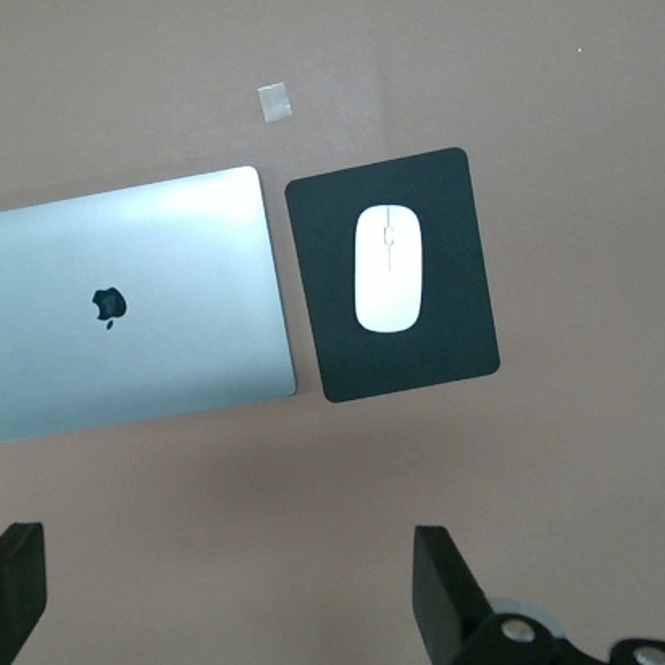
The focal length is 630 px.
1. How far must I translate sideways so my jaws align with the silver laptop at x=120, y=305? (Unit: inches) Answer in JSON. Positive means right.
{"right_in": -5.0}
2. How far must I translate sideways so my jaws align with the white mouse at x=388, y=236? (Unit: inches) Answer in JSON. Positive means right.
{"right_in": 4.5}
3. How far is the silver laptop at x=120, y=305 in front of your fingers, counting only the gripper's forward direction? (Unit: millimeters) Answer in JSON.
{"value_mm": 406}
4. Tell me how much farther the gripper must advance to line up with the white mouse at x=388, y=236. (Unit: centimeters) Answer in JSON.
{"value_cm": 40.2}
